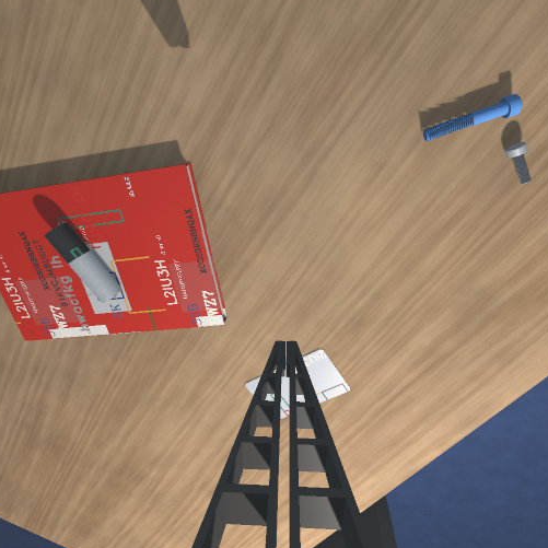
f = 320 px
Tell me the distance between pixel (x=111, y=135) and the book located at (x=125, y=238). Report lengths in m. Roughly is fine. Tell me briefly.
The real-world distance between pixel (x=111, y=135) and the book located at (x=125, y=238) is approximately 0.08 m.
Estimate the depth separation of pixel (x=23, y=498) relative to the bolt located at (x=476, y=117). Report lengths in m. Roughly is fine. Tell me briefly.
Taking the bolt located at (x=476, y=117) as the reference, pixel (x=23, y=498) is farther away by 0.23 m.
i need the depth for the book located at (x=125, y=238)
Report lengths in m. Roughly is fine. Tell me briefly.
The book located at (x=125, y=238) lies at roughly 0.25 m from the camera.
